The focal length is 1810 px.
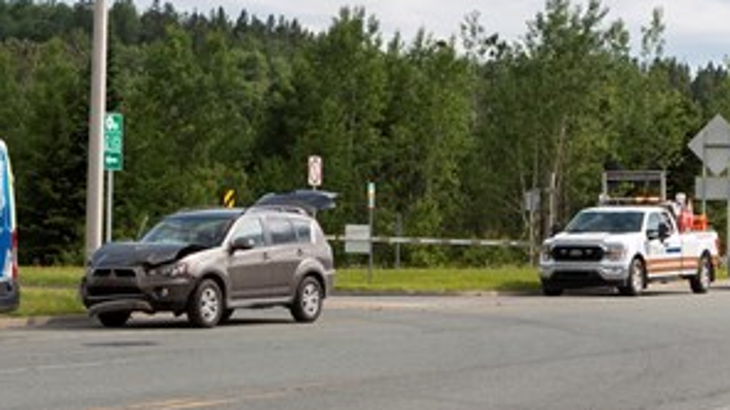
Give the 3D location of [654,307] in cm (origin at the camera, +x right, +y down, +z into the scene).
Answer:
(528, 187, 3325)

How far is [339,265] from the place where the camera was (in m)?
77.2

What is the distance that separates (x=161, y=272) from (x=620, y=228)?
15403mm

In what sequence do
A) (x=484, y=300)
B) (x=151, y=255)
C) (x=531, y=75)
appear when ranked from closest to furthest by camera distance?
(x=151, y=255), (x=484, y=300), (x=531, y=75)

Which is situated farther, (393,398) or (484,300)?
(484,300)

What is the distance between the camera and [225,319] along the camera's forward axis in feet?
89.5

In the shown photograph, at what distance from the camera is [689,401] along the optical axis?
16695mm

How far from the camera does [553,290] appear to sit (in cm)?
3849

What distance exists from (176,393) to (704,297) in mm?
23452

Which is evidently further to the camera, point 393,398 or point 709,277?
point 709,277

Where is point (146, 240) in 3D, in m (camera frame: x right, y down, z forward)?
(-3.21, 0.53, 26.57)

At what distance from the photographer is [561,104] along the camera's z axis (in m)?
77.5

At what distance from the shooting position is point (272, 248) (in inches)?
1068

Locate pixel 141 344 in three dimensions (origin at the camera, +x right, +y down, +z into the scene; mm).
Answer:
(-2789, 1741, 22536)

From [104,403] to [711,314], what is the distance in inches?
692

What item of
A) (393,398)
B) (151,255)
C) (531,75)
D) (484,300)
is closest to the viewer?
(393,398)

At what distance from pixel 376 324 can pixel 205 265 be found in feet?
9.23

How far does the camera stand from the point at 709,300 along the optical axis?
120ft

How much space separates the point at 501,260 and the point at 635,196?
24.5 meters

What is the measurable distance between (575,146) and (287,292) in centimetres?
5400

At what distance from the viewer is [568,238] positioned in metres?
38.0

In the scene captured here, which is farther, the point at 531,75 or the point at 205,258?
the point at 531,75

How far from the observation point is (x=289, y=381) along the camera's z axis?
690 inches
